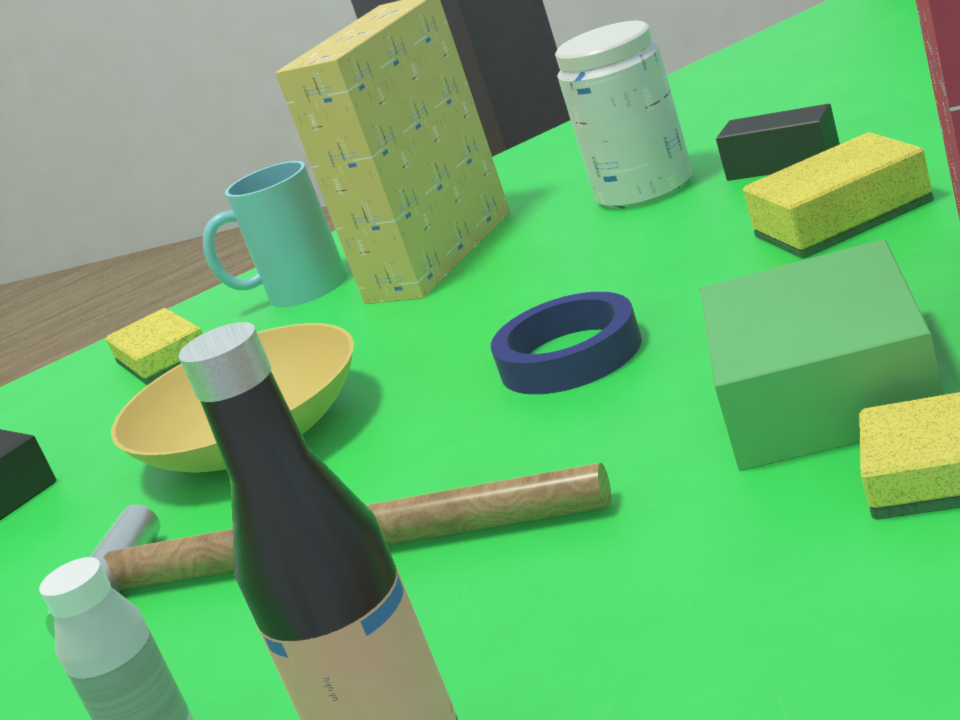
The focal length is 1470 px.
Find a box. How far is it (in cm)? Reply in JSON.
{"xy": [775, 140], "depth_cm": 116.9}
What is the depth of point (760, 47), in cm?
152.8
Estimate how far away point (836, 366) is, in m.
0.765
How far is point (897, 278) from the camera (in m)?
0.819
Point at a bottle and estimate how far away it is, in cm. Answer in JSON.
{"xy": [108, 648], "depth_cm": 68.8}
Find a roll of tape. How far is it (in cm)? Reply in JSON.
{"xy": [571, 360], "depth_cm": 94.3}
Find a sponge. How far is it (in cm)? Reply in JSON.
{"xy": [152, 344], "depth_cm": 121.5}
